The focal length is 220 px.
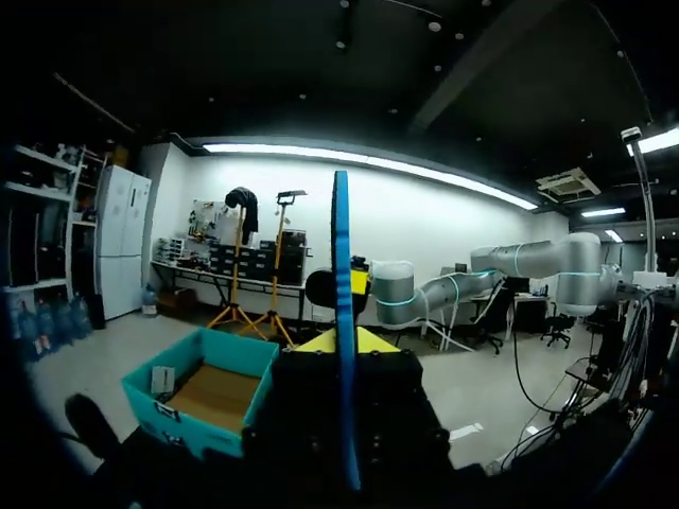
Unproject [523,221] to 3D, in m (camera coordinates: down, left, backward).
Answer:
(-0.553, -3.743, -3.645)

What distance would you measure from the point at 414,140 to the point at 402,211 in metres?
1.114

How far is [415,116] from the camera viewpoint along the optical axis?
8.089 feet

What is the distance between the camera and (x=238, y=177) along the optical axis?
9.883 ft

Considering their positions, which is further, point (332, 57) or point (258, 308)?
point (258, 308)

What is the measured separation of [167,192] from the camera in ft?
8.181

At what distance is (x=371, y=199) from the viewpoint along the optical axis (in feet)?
10.393

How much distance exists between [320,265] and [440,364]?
80.78 inches

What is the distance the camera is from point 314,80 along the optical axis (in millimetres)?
2295

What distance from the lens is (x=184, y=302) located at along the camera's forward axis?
8.248 feet

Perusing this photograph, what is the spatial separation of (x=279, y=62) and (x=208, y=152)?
188.5 cm

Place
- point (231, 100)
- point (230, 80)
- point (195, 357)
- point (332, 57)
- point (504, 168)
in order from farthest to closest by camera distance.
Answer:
point (504, 168)
point (231, 100)
point (230, 80)
point (332, 57)
point (195, 357)

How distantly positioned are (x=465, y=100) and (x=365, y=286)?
10.466ft

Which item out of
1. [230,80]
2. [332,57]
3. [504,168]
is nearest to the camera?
[332,57]

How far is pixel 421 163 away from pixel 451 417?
3036 mm

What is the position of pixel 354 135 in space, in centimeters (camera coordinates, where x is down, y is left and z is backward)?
(-158.7, -10.6, -288.9)

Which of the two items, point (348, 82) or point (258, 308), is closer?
point (348, 82)

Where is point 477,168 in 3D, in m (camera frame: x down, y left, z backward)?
(-1.325, -2.184, -3.117)

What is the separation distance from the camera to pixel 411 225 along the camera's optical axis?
3247 millimetres

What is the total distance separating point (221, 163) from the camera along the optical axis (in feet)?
9.822

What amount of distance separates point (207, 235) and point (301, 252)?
5.213 feet

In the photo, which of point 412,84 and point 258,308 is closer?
point 412,84

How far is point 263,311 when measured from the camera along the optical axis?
118.78 inches
